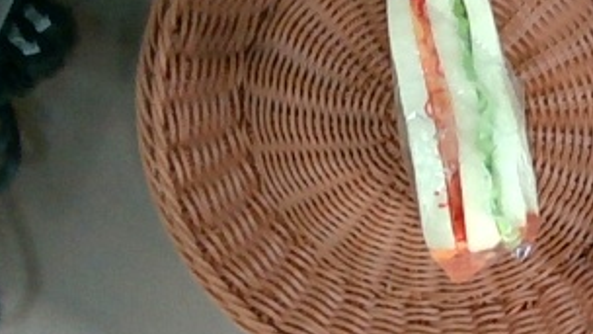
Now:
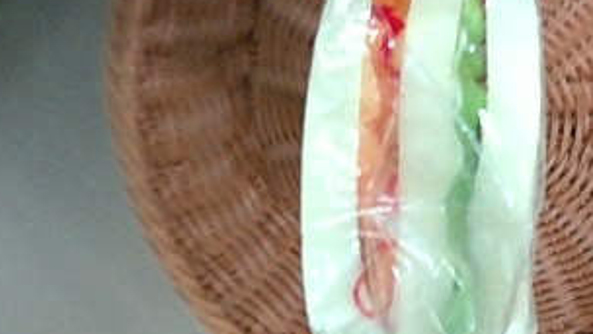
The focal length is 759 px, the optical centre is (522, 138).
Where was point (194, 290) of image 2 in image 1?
[251, 317]
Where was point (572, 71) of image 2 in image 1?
hidden
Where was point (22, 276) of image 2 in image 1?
out of view
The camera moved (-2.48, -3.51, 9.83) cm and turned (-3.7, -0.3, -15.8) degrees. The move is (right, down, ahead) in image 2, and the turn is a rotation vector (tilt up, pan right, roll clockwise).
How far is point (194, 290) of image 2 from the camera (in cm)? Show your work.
In image 1: (251, 317)
Lens distortion: small
Without the rotation = (251, 317) rotated by (3.7, 0.3, 15.8) degrees = (227, 188)
Shift in y = 188 − 290 = -102 px
Pixels from centre = 188 − 138 = 50 px
Depth = (focal length × move down − pixels from centre × move ahead) ÷ shift = (759 × (-3.51) − 50 × 9.83) ÷ (-102) = (-2664.09 − 491.5) ÷ (-102) = -3155.59 ÷ (-102) = 30.9 cm
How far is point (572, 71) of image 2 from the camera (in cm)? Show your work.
In image 1: hidden, so can't triangulate
Depth by eye ≈ 30.2 cm
